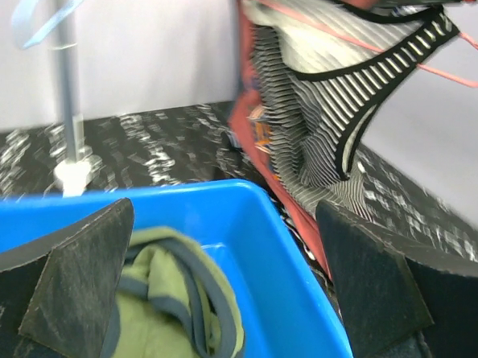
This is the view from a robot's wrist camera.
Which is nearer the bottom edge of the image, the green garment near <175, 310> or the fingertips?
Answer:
The green garment near <175, 310> is closer to the bottom edge than the fingertips.
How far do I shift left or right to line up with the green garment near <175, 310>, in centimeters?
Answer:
Around 6.1 cm to the left.
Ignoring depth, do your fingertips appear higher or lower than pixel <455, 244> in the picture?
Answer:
The fingertips are higher in the picture.
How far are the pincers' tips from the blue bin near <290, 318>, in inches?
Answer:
I'd put it at 12.0 in.
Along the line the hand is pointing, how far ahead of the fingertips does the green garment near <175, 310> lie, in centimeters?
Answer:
2.3 cm more.
